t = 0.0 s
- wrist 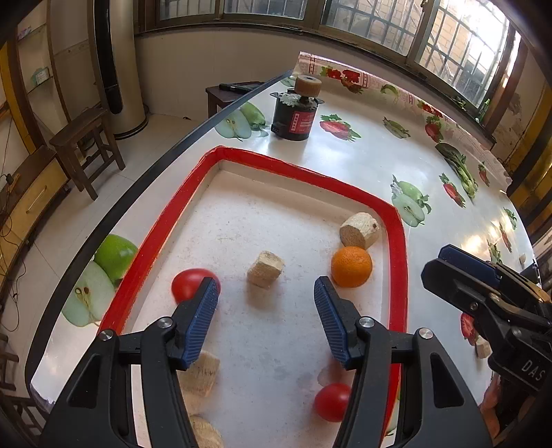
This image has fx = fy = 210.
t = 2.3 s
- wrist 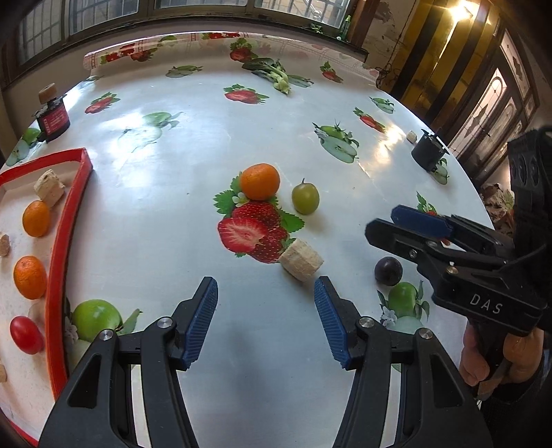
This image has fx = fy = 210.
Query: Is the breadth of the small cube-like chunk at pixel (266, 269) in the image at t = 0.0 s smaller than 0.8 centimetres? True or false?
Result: False
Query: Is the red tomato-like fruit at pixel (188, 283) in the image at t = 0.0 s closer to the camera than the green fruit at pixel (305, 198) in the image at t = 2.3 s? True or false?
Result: True
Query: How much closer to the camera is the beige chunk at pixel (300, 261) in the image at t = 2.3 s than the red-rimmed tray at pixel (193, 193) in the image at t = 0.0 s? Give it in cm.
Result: 3.7 centimetres
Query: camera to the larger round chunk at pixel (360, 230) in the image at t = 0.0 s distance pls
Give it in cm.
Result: 16.1 centimetres
